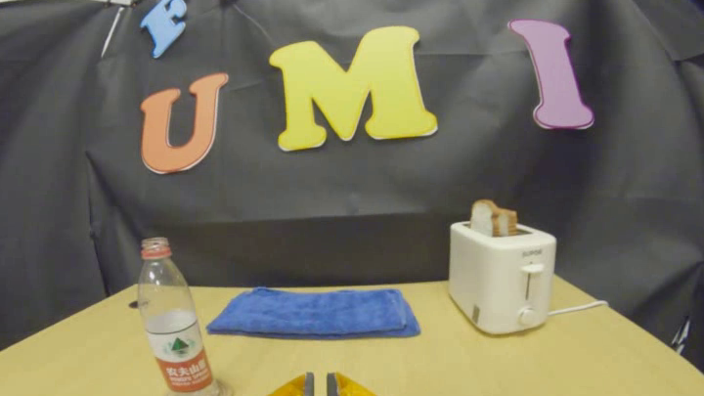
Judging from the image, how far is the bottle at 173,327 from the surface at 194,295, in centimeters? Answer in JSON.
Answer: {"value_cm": 49.5}
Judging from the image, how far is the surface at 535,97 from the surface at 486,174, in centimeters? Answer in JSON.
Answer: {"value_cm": 22.8}
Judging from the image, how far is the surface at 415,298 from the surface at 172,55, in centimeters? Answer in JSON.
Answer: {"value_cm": 111.4}
